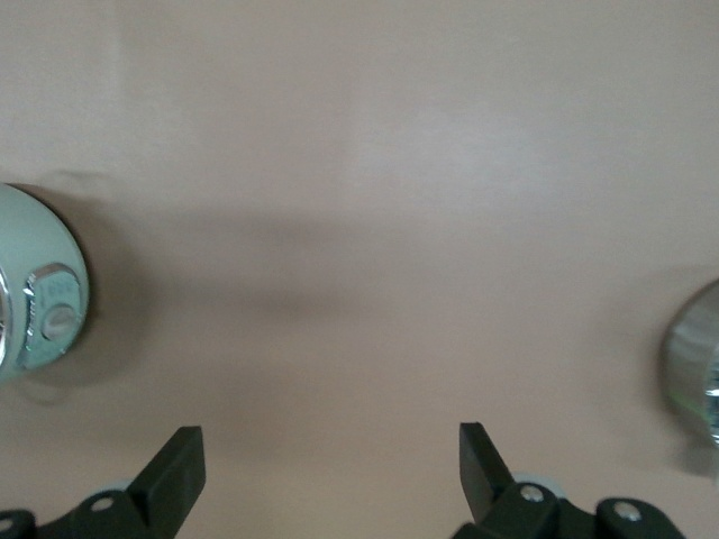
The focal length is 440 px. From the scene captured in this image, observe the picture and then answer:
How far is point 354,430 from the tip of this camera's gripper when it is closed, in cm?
44.6

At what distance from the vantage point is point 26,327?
0.46 m

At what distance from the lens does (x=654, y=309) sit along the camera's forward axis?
52.6cm

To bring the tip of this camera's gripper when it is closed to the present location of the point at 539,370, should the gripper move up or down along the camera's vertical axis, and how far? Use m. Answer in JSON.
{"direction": "down", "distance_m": 0.066}

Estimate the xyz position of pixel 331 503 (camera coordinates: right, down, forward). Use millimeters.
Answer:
(-42, 326, 605)

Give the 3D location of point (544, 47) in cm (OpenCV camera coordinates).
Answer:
(20.3, -25.0, 48.1)

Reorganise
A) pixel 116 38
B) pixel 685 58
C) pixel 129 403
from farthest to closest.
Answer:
pixel 129 403, pixel 116 38, pixel 685 58

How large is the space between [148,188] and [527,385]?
54.1 cm

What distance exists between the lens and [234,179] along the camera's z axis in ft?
1.75

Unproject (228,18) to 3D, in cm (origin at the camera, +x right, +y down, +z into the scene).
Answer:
(-15.5, -29.3, 49.8)

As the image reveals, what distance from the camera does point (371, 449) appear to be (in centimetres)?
58.6

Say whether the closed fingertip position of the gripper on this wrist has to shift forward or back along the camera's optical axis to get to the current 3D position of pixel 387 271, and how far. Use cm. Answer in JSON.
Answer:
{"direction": "forward", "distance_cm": 37.7}

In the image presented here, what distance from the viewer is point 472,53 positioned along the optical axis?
1.599 ft

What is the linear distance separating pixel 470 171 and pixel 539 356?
0.814 feet

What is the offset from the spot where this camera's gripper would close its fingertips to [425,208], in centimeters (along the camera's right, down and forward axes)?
(8.6, -13.5, 35.9)

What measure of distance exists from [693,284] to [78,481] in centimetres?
86.7

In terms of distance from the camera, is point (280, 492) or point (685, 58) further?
point (280, 492)

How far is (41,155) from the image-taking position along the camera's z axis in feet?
1.78

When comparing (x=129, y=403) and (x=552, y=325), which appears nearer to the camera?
(x=552, y=325)

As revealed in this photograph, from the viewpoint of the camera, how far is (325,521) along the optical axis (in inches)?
24.06

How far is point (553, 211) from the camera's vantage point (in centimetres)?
51.3

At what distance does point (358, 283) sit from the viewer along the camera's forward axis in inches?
21.49

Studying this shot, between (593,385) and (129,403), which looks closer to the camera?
(593,385)

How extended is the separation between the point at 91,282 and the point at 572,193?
615 mm

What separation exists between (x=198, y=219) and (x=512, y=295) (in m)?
0.40

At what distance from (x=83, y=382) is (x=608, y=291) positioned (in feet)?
2.30

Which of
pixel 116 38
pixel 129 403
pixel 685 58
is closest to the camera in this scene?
pixel 685 58
